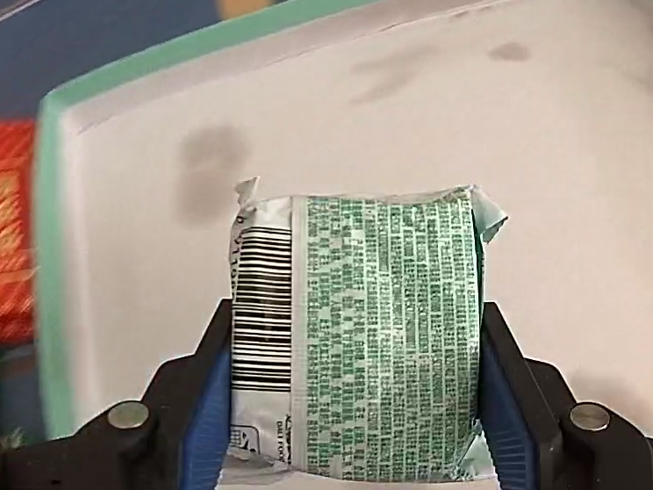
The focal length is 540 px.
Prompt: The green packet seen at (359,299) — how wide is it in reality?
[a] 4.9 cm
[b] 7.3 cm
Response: a

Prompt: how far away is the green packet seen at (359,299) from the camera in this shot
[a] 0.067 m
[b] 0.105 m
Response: b

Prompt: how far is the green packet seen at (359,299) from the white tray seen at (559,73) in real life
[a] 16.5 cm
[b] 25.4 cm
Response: a

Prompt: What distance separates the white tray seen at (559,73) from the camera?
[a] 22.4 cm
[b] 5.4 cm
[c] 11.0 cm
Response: a

